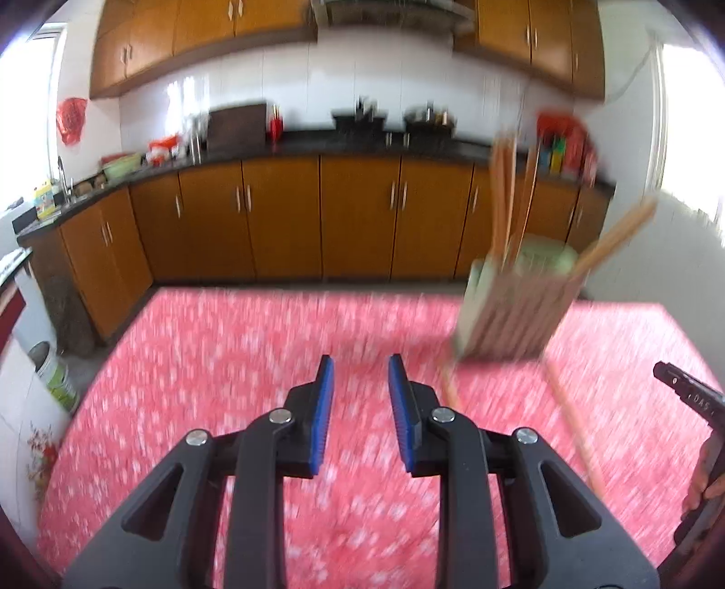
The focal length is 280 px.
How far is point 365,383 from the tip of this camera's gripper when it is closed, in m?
0.18

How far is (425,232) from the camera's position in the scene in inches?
56.99

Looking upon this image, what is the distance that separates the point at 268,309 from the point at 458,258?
1370 mm

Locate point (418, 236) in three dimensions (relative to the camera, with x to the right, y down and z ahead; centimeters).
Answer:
(31.0, -32.0, 146.1)

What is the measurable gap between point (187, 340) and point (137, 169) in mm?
1888

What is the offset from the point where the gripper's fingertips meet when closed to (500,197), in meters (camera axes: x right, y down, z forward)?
(0.104, -0.108, 0.050)

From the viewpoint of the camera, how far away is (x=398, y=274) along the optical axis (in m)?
1.60

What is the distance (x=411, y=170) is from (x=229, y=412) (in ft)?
4.25

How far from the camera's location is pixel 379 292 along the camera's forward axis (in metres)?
1.59

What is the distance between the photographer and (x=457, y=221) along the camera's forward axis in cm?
141.5

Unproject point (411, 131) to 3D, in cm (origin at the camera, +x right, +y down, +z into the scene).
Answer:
(28.2, -93.0, 136.4)

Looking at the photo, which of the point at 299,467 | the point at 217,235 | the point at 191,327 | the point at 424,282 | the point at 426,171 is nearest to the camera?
the point at 299,467

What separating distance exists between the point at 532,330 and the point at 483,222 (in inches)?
51.37

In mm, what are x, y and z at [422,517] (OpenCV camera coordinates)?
(52, 188, 178)

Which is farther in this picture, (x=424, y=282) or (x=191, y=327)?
(x=424, y=282)

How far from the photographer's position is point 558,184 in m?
1.27

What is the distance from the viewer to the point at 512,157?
15.4cm

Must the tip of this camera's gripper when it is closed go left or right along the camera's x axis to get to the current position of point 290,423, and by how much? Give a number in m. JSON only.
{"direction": "left", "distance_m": 0.021}

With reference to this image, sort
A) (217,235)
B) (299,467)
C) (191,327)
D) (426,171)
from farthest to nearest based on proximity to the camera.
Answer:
(217,235)
(426,171)
(191,327)
(299,467)

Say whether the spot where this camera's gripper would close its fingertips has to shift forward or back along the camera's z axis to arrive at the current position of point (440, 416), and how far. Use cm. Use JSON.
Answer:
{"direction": "back", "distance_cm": 5.2}

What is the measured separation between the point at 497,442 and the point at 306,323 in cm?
33.0

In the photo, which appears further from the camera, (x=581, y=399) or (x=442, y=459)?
(x=581, y=399)

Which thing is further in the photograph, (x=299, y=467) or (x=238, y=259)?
(x=238, y=259)

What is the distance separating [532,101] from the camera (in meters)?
1.43

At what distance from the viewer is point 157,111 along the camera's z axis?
1.32m

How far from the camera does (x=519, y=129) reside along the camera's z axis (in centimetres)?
157.5

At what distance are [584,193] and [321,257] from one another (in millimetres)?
1737
